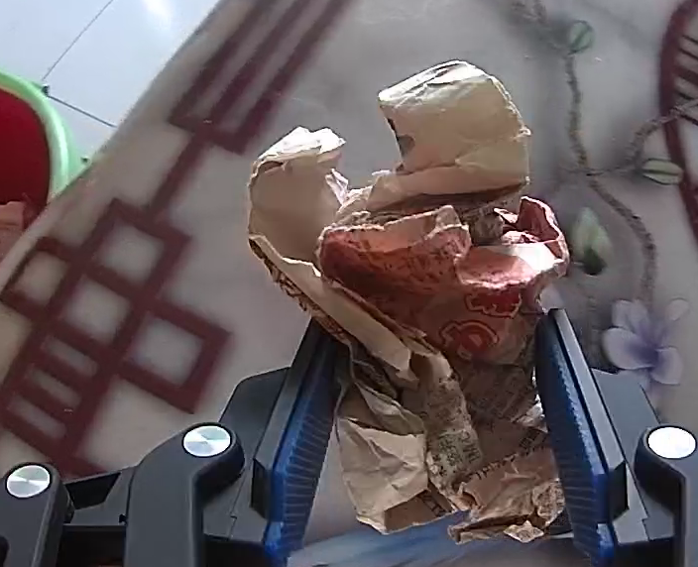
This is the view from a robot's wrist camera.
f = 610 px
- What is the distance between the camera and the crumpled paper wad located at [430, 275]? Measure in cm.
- 9.5 cm.
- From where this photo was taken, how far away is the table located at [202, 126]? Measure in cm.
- 26.6 cm.
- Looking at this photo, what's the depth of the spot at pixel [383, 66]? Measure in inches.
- 11.4 in.
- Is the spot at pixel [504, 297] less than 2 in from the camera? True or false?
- False.
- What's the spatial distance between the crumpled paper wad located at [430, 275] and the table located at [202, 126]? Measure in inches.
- 7.9 in.
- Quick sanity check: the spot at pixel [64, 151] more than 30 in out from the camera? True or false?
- False.
